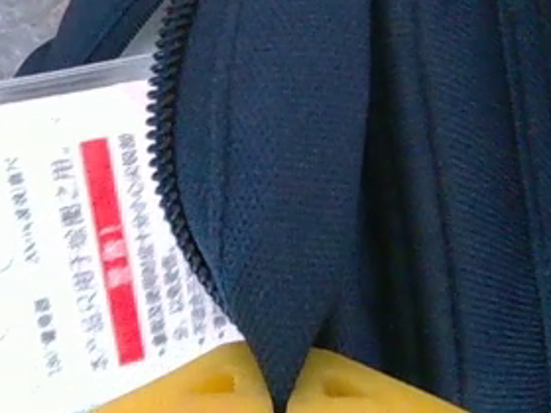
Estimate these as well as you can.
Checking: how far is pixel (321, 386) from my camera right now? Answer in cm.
about 8.3 cm
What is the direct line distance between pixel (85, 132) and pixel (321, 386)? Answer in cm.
about 10.2 cm
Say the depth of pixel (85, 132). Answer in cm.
about 16.7 cm
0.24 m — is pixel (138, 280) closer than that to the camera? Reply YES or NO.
YES
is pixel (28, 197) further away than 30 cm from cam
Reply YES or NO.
NO
